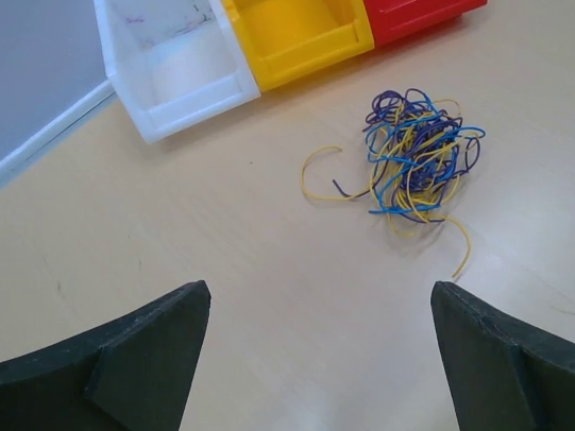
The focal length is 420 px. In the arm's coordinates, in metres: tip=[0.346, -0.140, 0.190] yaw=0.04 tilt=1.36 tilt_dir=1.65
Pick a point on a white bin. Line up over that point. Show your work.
White bin: pixel (176, 67)
Spot straight below the gripper: (371, 373)
Gap right in the image ≈ -0.203 m
Gap up in the image ≈ 0.339 m
Image right, in the arm's axes = (cos(yaw), sin(yaw)) = (cos(0.04), sin(0.04)) = (0.999, 0.040)
Image up, in the arm's axes = (-sin(yaw), cos(yaw)) = (-0.040, 0.999)
Move = gap right × image right + gap up × image up = -0.203 × (0.999, 0.040) + 0.339 × (-0.040, 0.999) = (-0.216, 0.331) m
New position = tip + move = (0.346, -0.140) + (-0.216, 0.331) = (0.130, 0.191) m
Distance to move = √((-0.216)² + 0.331²) = 0.395 m
Lined up already (within 0.02 m)? 0.395 ≥ 0.02, so no
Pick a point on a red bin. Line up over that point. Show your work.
Red bin: pixel (401, 9)
Spot straight below the gripper: (371, 373)
Gap right in the image ≈ 0.050 m
Gap up in the image ≈ 0.323 m
Image right, in the arm's axes = (cos(yaw), sin(yaw)) = (cos(0.04), sin(0.04)) = (0.999, 0.040)
Image up, in the arm's axes = (-sin(yaw), cos(yaw)) = (-0.040, 0.999)
Move = gap right × image right + gap up × image up = 0.050 × (0.999, 0.040) + 0.323 × (-0.040, 0.999) = (0.037, 0.325) m
New position = tip + move = (0.346, -0.140) + (0.037, 0.325) = (0.383, 0.185) m
Distance to move = √(0.037² + 0.325²) = 0.327 m
Lined up already (within 0.02 m)? 0.327 ≥ 0.02, so no
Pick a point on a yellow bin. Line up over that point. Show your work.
Yellow bin: pixel (294, 28)
Spot straight below the gripper: (371, 373)
Gap right in the image ≈ -0.065 m
Gap up in the image ≈ 0.374 m
Image right, in the arm's axes = (cos(yaw), sin(yaw)) = (cos(0.04), sin(0.04)) = (0.999, 0.040)
Image up, in the arm's axes = (-sin(yaw), cos(yaw)) = (-0.040, 0.999)
Move = gap right × image right + gap up × image up = -0.065 × (0.999, 0.040) + 0.374 × (-0.040, 0.999) = (-0.080, 0.371) m
New position = tip + move = (0.346, -0.140) + (-0.080, 0.371) = (0.266, 0.231) m
Distance to move = √((-0.080)² + 0.371²) = 0.380 m
Lined up already (within 0.02 m)? 0.380 ≥ 0.02, so no
